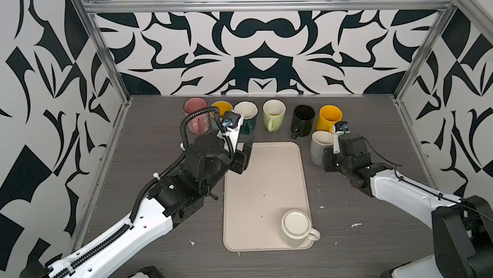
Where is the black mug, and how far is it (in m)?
(302, 118), 1.041 m
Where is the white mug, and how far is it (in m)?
(297, 228), 0.800 m
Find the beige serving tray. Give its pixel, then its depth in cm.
(256, 202), 93.2 cm
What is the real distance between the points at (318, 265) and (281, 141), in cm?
44.1
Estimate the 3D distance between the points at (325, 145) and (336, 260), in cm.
33.9
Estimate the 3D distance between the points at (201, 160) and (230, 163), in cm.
13.1
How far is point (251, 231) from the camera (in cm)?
86.9
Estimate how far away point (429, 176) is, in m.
1.045
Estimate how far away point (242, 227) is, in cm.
87.2
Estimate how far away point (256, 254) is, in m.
0.837
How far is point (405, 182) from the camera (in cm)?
58.4
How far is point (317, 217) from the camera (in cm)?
89.4
